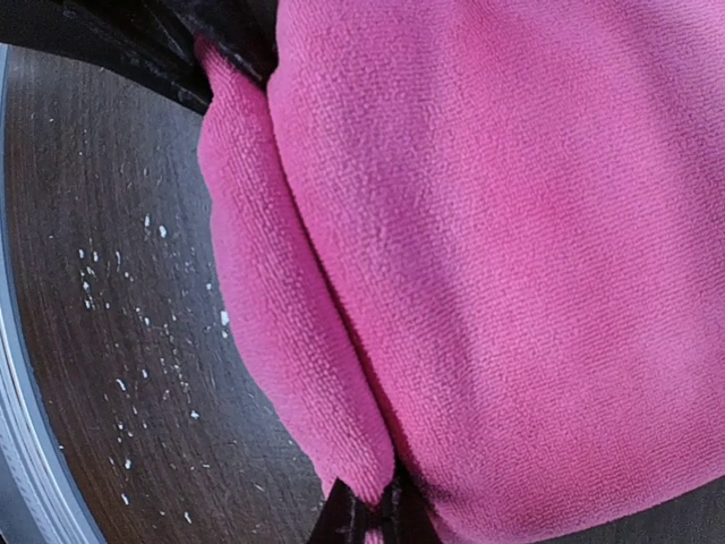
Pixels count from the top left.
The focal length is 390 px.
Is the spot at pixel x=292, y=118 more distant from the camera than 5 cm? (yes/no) Yes
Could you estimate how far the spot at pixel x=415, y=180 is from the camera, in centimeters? ~8.1 cm
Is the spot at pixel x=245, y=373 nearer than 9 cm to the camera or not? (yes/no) No
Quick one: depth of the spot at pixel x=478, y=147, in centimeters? ~8.0 cm
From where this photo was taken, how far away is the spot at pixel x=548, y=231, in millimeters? ~79 mm
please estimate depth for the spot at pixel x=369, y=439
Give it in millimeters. ~76 mm
